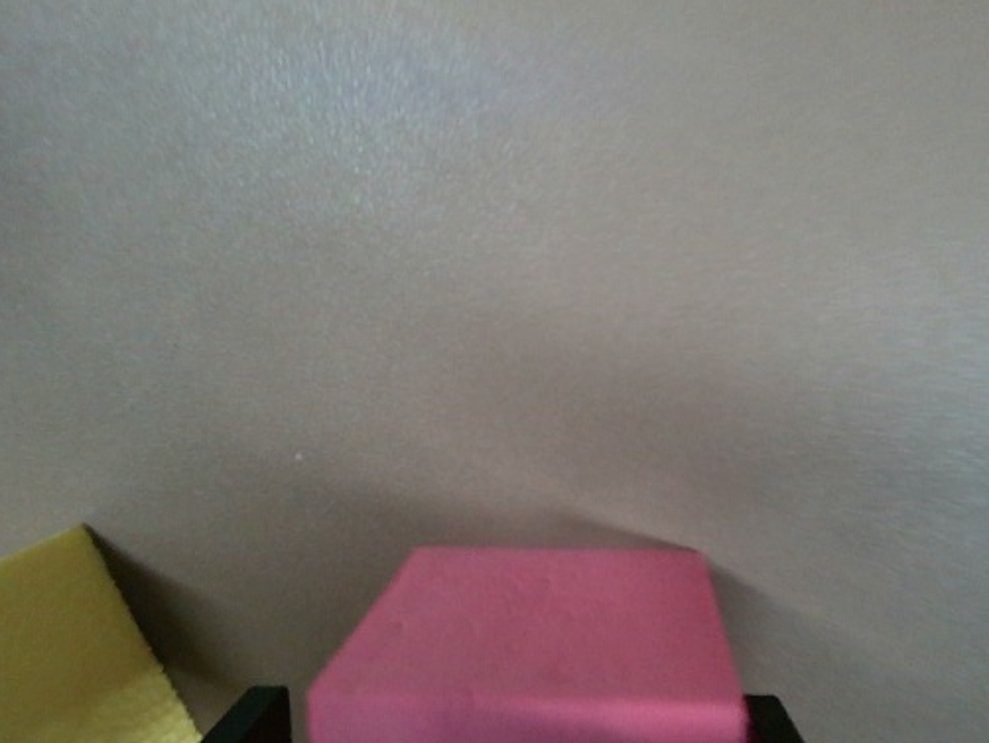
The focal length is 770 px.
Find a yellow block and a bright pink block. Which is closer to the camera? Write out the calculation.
Yellow block: at (52, 700), depth ≈ 14.4 cm
Bright pink block: at (528, 720), depth ≈ 10.3 cm
Comparison: 10.3 < 14.4
Closer to the camera: bright pink block
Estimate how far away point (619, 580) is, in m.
0.144
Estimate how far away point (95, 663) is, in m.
0.156
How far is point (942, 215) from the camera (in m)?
0.141
